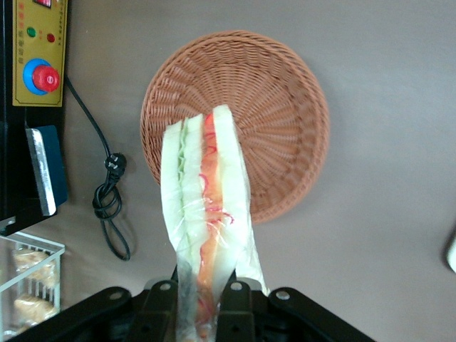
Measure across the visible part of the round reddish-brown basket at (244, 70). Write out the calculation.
Real span ~ 28.5 cm
Edge pixels: (149, 84), (324, 155)
Span in the image = sqrt((324 - 149)**2 + (155 - 84)**2) = 189 px
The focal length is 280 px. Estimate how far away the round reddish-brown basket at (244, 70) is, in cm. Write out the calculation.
Distance = focal length * real span / span in the image = 280 * 28.5 / 189 = 42.2 cm
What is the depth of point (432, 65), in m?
0.386
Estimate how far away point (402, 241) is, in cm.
44.9
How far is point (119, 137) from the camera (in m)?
0.520
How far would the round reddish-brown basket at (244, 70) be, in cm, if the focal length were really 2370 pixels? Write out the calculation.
Distance = focal length * real span / span in the image = 2370 * 28.5 / 189 = 357.4 cm
